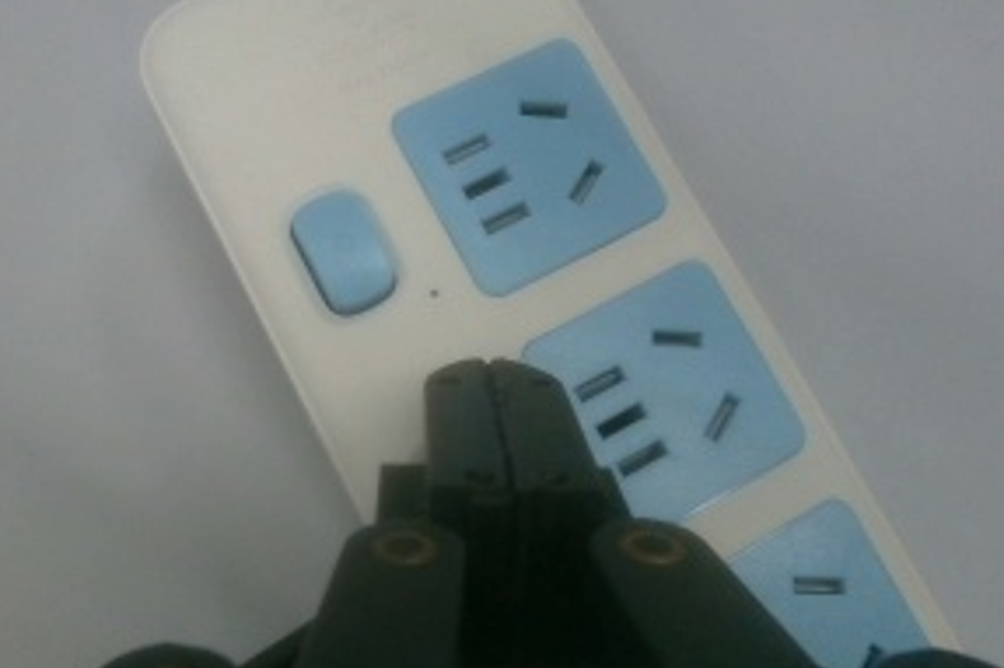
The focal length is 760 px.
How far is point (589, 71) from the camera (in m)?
0.123
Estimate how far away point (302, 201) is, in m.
0.116
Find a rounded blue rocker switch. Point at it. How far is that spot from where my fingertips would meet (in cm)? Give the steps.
Where the fingertips would meet: pixel (478, 418), depth ≈ 11.2 cm
Rounded blue rocker switch: pixel (341, 250), depth ≈ 11.4 cm
Ahead = object depth − fingertip depth = 11.4 − 11.2 = 0.2 cm
Right of the fingertips ≈ -2.0 cm
Down from the fingertips ≈ -2.5 cm
Total distance = √(ahead² + right² + down²) = √(0.2² + (-2.0)² + (-2.5)²) = 3.2 cm
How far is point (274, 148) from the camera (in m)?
0.117
